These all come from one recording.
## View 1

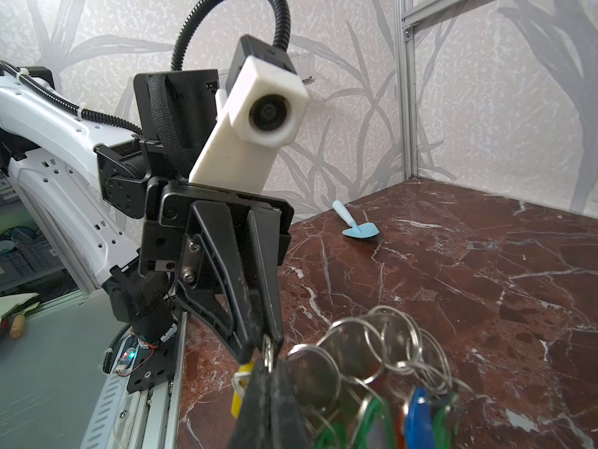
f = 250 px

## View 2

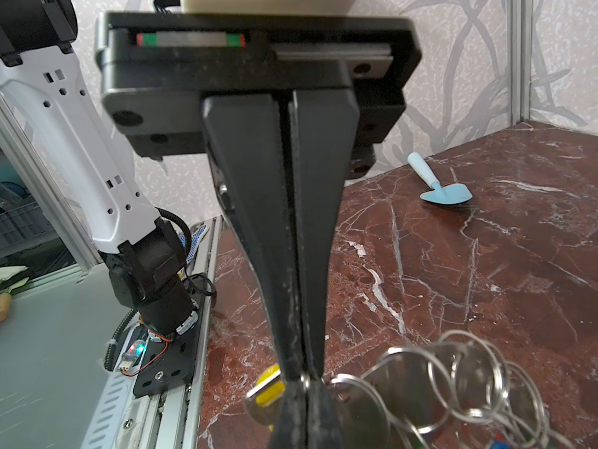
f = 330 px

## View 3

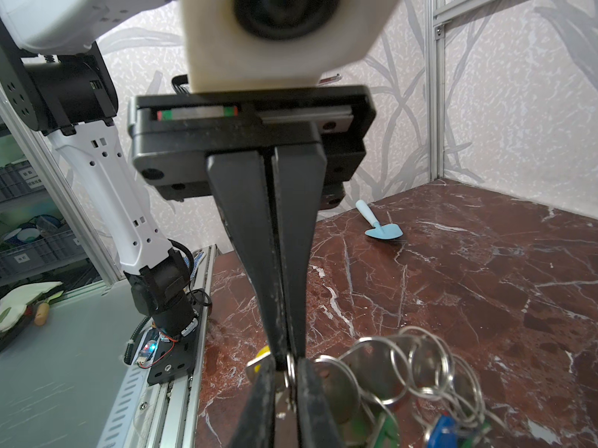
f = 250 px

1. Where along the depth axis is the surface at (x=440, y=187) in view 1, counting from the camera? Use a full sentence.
The range from the camera to the surface at (x=440, y=187) in view 1 is 28.1 inches.
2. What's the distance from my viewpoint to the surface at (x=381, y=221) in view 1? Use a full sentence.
The estimated depth of the surface at (x=381, y=221) in view 1 from the camera is 24.9 inches.
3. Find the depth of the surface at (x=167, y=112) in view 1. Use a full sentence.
The surface at (x=167, y=112) in view 1 appears at a camera distance of 7.1 inches.
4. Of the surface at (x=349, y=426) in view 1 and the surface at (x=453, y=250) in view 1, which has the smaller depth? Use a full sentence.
Weighing the surface at (x=349, y=426) in view 1 against the surface at (x=453, y=250) in view 1 for camera distance, the nearer is the surface at (x=349, y=426) in view 1.
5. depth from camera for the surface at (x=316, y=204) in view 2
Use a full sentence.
Measured from the camera, the surface at (x=316, y=204) in view 2 is 3.8 inches away.
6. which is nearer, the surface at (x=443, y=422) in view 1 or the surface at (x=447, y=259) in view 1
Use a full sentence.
For the surface at (x=443, y=422) in view 1 versus the surface at (x=447, y=259) in view 1, closer to the camera is the surface at (x=443, y=422) in view 1.
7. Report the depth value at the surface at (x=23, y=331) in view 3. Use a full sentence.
In camera coordinates, the surface at (x=23, y=331) in view 3 has a depth of 22.1 inches.
